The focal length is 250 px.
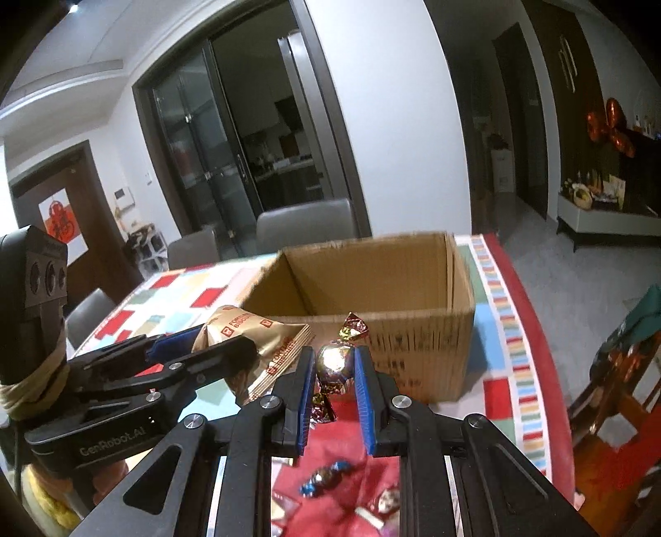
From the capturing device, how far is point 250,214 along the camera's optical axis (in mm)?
1758

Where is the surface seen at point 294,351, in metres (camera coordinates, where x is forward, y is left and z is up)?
(0.148, 0.024, -0.040)

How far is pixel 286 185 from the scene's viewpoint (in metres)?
3.424

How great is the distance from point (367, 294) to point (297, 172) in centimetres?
334.8

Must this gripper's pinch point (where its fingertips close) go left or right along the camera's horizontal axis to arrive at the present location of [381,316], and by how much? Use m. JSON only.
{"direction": "right", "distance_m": 0.036}

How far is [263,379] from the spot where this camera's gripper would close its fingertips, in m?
0.046

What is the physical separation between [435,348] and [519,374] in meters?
0.169

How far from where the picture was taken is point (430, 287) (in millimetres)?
337

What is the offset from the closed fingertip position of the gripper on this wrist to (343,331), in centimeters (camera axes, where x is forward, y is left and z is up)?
(0.1, -0.3, 1.2)

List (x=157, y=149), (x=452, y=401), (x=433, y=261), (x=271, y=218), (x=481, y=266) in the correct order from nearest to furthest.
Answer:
(x=452, y=401) < (x=433, y=261) < (x=481, y=266) < (x=271, y=218) < (x=157, y=149)

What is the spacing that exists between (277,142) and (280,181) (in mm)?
768

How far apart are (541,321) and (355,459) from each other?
1405mm

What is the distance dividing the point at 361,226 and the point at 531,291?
118.8 centimetres

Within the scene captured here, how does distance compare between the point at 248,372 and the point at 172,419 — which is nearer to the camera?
the point at 172,419

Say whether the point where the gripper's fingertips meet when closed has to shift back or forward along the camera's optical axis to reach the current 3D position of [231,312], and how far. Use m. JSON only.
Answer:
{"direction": "forward", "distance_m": 0.034}

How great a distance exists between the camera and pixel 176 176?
5.505 feet

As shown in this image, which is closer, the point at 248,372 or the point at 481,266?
the point at 248,372

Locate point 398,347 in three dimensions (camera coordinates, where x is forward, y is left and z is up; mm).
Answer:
(213, -56, -55)

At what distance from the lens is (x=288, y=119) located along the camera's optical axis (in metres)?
3.183

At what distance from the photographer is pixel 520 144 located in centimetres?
210.6

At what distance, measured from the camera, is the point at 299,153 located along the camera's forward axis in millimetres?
3546

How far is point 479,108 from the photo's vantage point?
245.2 cm

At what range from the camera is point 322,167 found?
61.76 inches

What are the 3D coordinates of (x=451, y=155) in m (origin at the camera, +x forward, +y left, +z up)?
(1.087, -0.601, 0.665)

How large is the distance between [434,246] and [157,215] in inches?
93.14

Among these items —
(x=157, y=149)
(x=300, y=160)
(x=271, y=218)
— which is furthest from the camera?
(x=300, y=160)

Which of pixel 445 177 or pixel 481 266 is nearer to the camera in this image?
pixel 481 266
